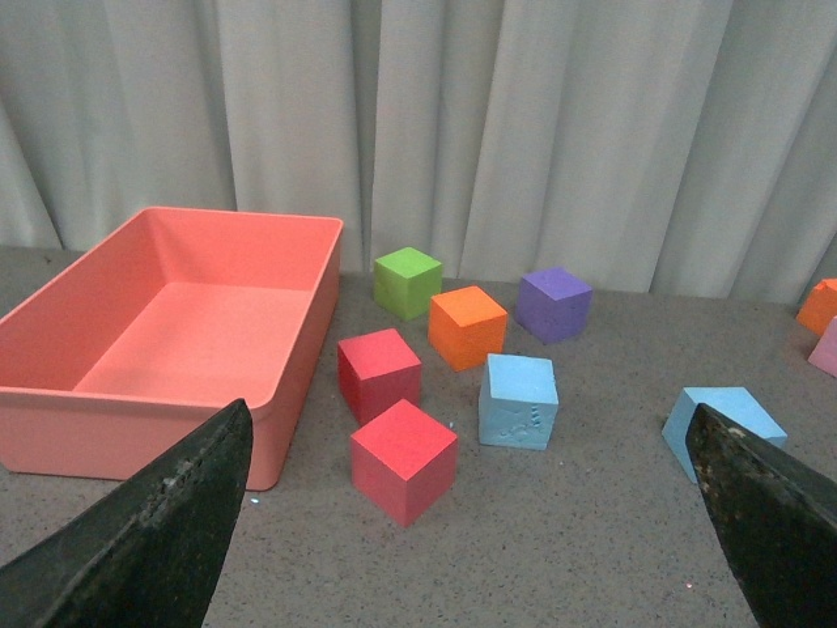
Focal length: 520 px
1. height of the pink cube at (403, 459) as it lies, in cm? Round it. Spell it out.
six centimetres
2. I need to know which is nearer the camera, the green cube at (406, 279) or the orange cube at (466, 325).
the orange cube
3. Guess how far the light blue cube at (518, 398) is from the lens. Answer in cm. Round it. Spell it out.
forty-four centimetres
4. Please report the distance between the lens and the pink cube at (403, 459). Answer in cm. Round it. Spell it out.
thirty-eight centimetres
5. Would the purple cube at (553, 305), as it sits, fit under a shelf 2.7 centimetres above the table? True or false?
false
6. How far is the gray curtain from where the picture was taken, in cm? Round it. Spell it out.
sixty-one centimetres
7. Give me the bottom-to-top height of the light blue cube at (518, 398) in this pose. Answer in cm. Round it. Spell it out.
six centimetres
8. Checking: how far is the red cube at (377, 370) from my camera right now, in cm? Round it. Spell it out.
forty-six centimetres
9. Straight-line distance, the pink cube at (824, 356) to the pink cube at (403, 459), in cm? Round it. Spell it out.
fifty-three centimetres
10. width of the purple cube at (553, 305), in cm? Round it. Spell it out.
eight centimetres
